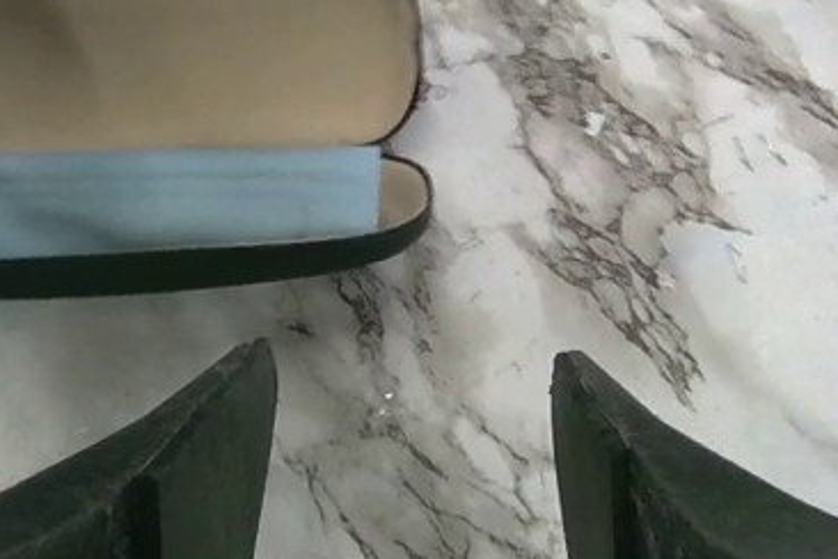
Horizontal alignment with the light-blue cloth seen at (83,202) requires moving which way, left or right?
left
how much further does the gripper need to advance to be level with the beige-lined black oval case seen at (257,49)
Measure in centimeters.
about 13.8cm
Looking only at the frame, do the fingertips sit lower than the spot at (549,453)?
no
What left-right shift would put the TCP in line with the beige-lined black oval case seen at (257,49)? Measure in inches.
left 1.9in
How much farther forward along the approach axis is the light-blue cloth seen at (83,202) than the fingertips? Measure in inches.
about 3.1in
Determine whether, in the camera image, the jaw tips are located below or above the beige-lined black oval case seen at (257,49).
below
